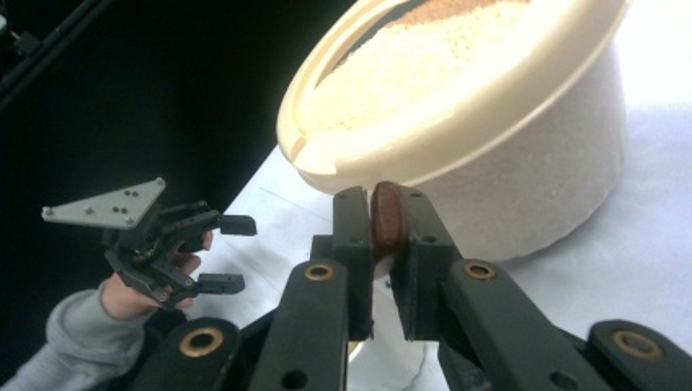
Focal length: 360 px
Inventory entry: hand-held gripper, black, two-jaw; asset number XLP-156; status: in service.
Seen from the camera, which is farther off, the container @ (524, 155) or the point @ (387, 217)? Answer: The container.
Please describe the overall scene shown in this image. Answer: In the foreground, the dark jaws of a gripper pinch a small brown object above a white surface. A large pale container with a cream rim, holding a light grainy material, stands behind it, and part of a round white item is visible below the jaws. At the left, a person in a grey sleeve holds another black gripper against a dark background.
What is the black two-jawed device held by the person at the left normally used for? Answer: Grasping and picking up objects.
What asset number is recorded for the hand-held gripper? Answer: XLP-156
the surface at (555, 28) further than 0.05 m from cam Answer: Yes.
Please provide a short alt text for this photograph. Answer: A black gripper holds a small brown object near a cream-rimmed container, with a second gripper held by a person at the left.
